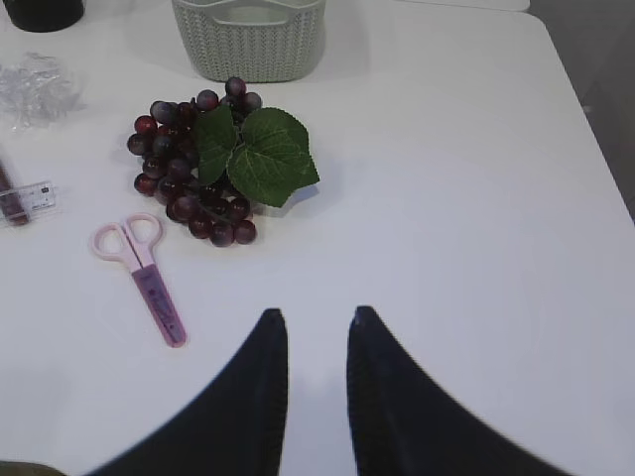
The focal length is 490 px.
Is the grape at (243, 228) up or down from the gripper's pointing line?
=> Down
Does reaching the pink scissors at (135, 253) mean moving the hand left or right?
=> Left
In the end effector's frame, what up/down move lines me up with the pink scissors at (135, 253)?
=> 0.106 m down
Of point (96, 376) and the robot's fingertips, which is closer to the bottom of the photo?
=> Point (96, 376)
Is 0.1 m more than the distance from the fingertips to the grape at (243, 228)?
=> No
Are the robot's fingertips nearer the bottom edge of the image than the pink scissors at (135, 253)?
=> Yes
